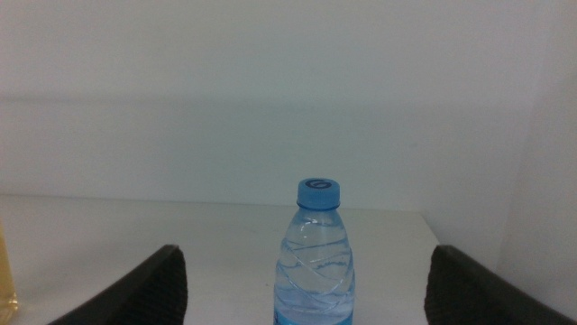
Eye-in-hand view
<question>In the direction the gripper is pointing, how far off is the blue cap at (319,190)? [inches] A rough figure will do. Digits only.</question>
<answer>7</answer>
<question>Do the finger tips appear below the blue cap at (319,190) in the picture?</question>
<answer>Yep.</answer>
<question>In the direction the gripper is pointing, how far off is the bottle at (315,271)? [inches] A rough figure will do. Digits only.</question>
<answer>6</answer>
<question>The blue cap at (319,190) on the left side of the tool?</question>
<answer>Nope.</answer>
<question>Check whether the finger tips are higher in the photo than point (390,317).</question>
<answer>Yep.</answer>
